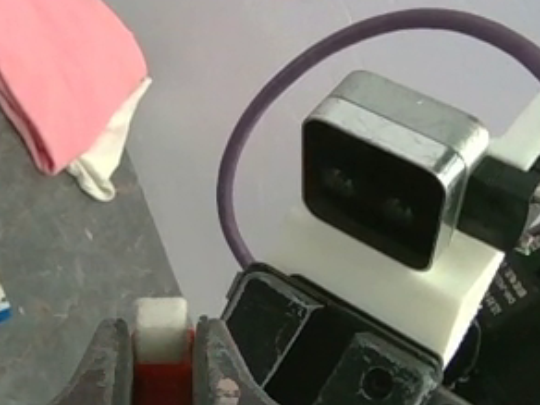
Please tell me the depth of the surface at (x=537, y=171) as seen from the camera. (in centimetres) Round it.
Looks like 21 cm.
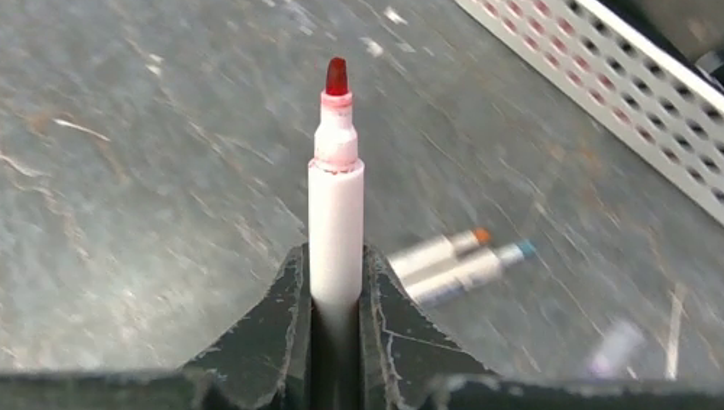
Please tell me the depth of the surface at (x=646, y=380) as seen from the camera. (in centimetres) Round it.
Looks like 29 cm.
